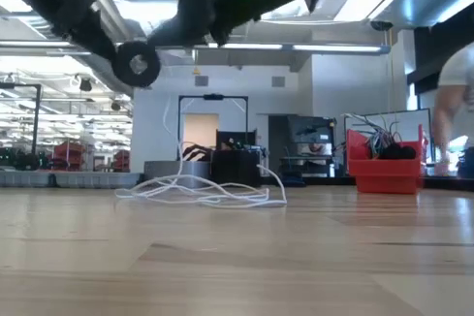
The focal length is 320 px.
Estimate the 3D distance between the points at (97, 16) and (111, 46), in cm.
4.5
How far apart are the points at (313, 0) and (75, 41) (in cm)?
31.5
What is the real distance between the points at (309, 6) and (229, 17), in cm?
10.0
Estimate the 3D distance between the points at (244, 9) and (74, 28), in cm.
22.8
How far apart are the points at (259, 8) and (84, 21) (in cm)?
23.4
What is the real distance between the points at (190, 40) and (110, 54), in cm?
15.0
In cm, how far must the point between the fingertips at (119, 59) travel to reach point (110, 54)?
1.7
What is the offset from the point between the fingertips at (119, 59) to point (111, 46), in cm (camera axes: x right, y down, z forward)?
-0.6, -1.5, -1.9
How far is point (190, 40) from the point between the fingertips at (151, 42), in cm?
6.0
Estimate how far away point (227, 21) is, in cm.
37.8
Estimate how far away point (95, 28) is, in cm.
44.9
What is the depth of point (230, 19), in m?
0.383
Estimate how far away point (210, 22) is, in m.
0.331
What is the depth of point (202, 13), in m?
0.314
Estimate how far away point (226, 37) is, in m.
0.457
